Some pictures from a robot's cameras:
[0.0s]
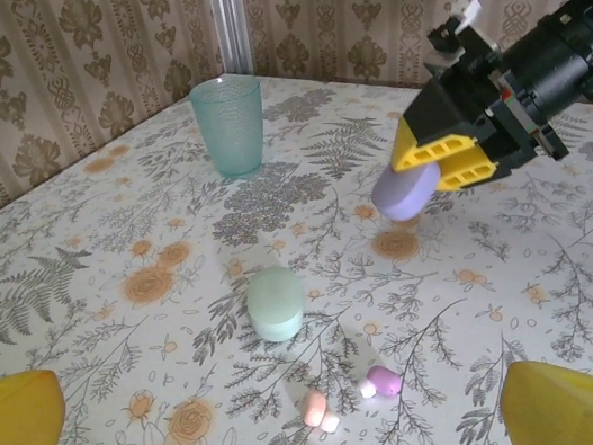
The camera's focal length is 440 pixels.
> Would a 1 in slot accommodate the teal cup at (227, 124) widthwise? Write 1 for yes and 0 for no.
0
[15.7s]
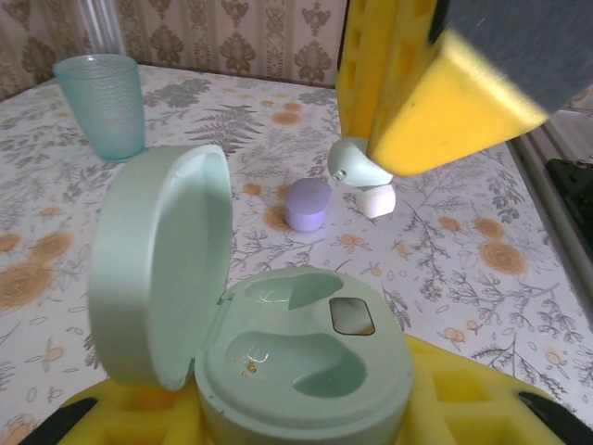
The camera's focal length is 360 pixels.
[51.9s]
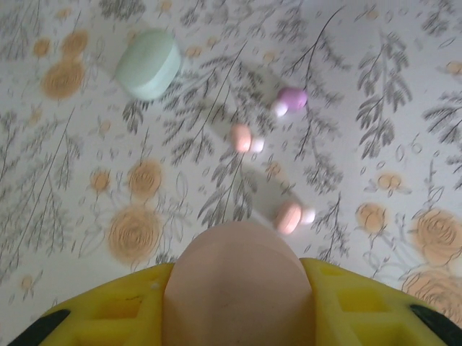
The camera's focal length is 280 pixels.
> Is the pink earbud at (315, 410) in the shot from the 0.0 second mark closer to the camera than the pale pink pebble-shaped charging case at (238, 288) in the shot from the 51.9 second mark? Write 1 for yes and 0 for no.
0
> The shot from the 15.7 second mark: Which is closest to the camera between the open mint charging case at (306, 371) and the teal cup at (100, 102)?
open mint charging case
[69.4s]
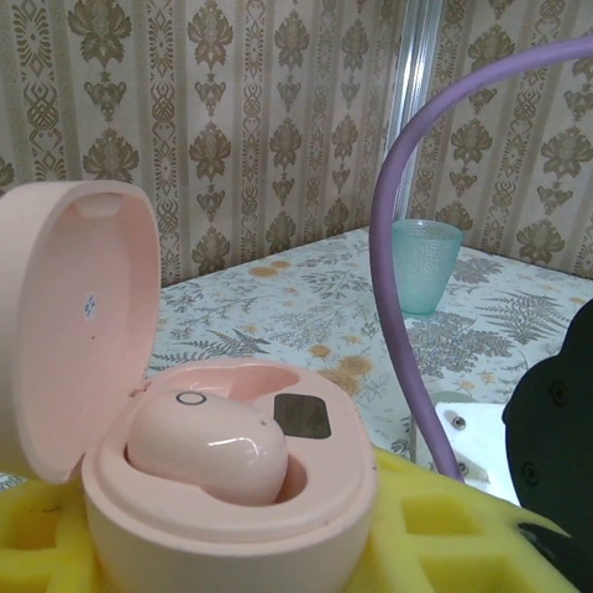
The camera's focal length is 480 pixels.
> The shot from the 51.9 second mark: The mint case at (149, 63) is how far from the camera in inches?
8.6
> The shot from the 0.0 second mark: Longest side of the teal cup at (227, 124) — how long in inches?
4.4
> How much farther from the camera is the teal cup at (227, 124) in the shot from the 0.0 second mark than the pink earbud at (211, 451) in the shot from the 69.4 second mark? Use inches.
15.9
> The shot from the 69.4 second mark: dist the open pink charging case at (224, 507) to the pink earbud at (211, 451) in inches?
0.3
